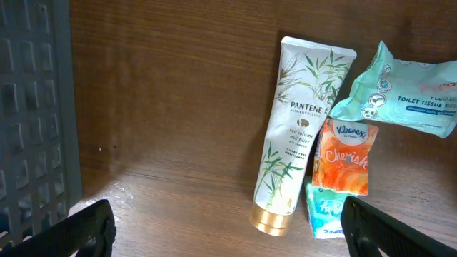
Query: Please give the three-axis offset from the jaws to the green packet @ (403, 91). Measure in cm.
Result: 16.0 cm right, then 1.1 cm up, then 13.3 cm forward
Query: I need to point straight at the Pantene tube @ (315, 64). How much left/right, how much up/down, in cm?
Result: 8.8 cm right, then 2.8 cm up
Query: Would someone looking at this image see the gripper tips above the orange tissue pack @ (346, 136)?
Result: no
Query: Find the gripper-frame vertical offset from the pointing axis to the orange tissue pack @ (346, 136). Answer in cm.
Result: 4.0 cm down
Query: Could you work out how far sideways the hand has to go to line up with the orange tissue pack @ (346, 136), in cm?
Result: 12.2 cm right
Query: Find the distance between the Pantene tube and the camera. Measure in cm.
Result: 23.4 cm
